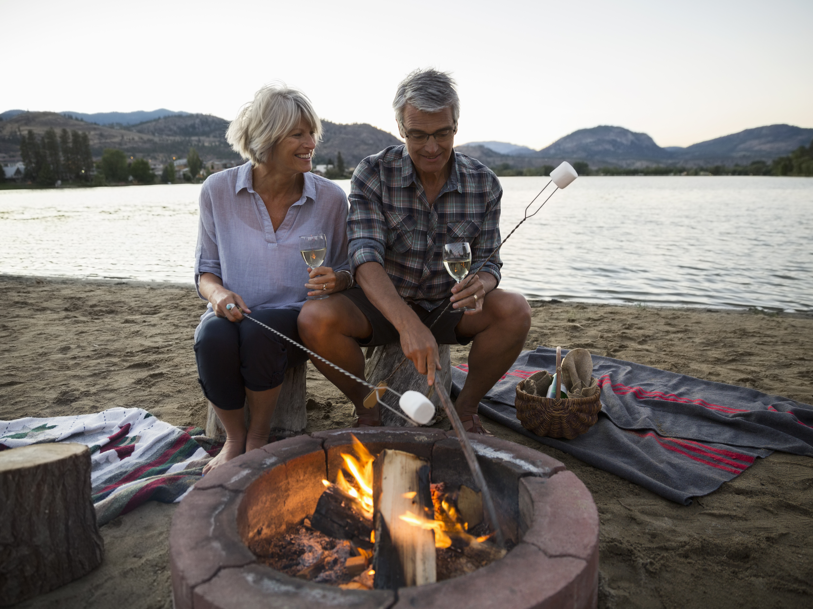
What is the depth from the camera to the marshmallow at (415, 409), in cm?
173.9
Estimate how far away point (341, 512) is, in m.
2.041
